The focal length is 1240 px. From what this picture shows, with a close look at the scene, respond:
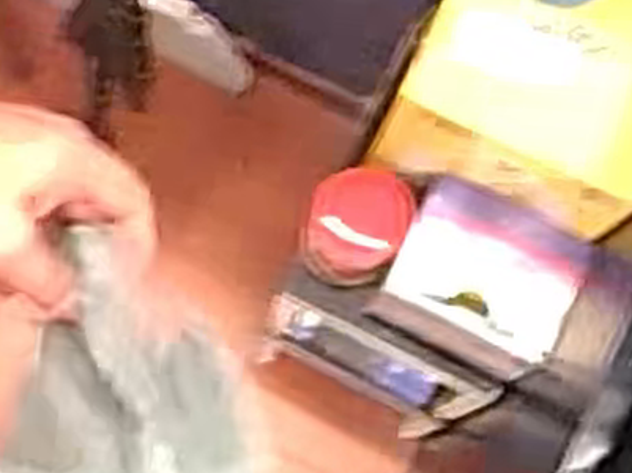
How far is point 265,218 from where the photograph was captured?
4.835ft

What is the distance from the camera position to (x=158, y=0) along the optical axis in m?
1.359

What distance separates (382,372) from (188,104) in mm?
465

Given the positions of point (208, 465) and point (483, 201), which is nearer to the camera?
point (208, 465)

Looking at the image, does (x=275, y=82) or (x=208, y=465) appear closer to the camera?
(x=208, y=465)

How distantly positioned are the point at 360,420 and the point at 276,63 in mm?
416

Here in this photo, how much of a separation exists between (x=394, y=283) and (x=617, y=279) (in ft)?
0.547

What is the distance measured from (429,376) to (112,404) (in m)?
0.664

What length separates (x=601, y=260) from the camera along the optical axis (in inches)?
38.16

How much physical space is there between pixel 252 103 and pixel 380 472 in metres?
0.444

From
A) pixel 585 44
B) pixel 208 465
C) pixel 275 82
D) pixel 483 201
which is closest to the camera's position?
pixel 208 465

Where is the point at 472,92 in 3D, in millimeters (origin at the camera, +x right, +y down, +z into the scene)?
(111, -103, 906)

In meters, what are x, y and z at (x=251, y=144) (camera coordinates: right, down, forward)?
(-0.076, -0.109, 1.461)

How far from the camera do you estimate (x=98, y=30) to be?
122.3cm

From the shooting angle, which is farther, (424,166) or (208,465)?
(424,166)

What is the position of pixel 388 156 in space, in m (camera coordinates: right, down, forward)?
(0.057, -0.063, 0.992)

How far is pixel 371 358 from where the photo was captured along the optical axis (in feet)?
3.751

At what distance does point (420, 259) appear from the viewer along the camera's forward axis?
38.92 inches

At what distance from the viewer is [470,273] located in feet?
3.226

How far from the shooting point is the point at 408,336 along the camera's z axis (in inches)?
41.65

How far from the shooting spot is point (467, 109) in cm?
90.6

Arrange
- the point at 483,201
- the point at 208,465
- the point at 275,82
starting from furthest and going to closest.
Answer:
the point at 275,82, the point at 483,201, the point at 208,465

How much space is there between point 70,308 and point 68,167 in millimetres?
65
